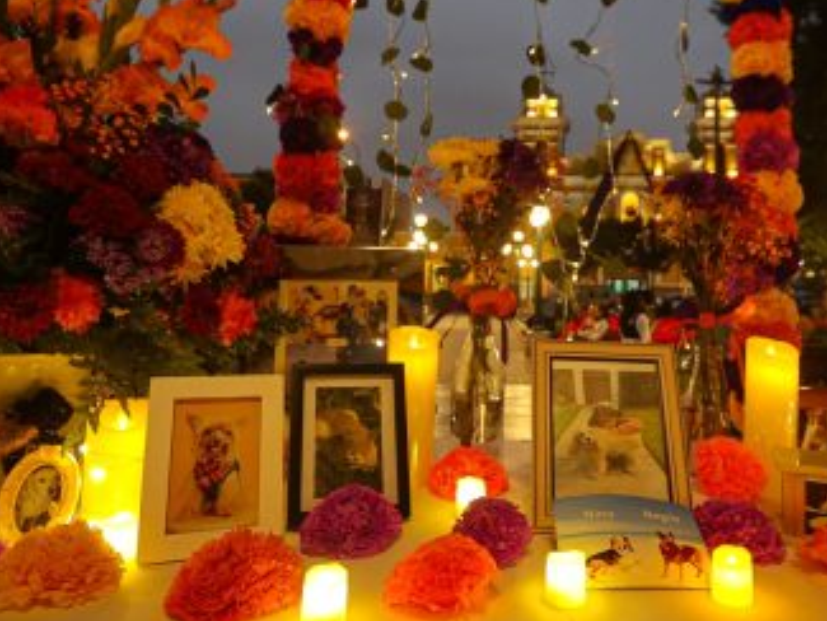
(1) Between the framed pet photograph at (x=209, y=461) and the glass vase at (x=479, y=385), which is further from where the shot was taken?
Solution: The glass vase is farther.
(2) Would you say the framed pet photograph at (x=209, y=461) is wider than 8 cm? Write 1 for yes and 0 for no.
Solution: 1
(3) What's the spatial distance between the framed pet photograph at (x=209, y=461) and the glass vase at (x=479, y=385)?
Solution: Just about 0.436 m.
